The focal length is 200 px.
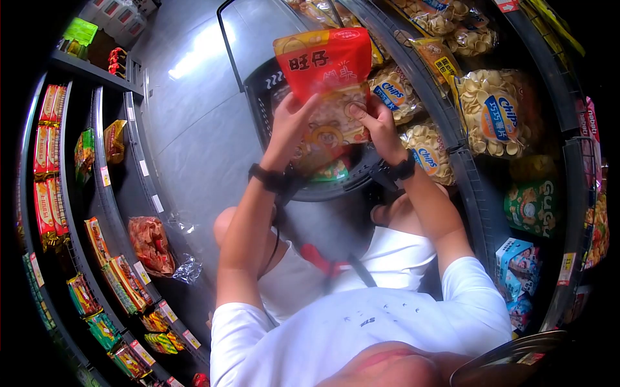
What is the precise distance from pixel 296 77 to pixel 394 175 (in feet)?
0.880

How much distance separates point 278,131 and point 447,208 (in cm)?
37.6

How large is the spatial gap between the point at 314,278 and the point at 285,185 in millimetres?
303

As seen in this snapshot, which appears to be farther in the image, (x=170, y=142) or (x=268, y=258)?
(x=170, y=142)

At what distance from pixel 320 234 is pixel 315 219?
7.5 cm

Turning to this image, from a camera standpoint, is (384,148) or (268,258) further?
(268,258)

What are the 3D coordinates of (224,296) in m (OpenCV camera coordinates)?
(-0.166, 0.174, 0.285)

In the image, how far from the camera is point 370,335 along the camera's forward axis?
232mm

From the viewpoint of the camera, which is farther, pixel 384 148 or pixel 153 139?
pixel 153 139

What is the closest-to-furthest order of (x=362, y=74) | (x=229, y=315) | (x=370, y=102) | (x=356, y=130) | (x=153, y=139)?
(x=229, y=315) → (x=362, y=74) → (x=370, y=102) → (x=356, y=130) → (x=153, y=139)

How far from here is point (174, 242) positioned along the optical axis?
748 mm

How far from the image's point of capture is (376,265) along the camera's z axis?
0.522 m

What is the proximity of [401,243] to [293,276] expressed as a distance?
0.293 meters

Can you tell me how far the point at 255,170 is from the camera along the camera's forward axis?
13.27 inches

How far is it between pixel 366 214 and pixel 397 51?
70.1 centimetres

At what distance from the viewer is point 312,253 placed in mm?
928

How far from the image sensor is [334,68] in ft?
0.943

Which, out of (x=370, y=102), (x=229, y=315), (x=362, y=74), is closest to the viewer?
(x=229, y=315)

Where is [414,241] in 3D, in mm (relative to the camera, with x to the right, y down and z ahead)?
(244, 116, 465)

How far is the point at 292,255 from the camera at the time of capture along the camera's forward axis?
52.1 centimetres

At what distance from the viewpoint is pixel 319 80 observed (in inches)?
12.07

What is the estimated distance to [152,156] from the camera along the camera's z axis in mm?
851

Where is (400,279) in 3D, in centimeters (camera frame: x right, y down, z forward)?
(21.5, 22.4, 47.0)
